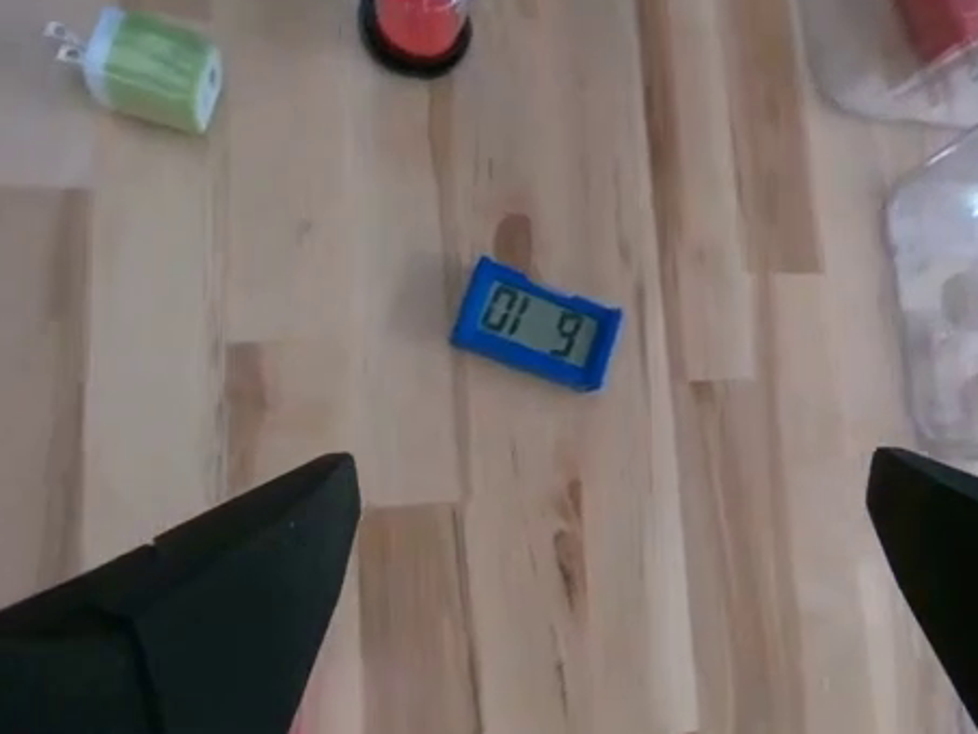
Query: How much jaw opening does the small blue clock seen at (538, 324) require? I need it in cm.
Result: About 3.4 centimeters, judging by the image.
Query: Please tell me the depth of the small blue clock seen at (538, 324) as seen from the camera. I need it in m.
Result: It's roughly 0.279 meters from the lens.
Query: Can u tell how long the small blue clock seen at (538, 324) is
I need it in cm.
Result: Around 6.4 centimeters, longest side.
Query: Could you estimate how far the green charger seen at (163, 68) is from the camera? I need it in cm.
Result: That's 23.4 centimeters.
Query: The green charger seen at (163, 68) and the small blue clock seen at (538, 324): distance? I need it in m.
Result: They're about 0.158 meters apart.
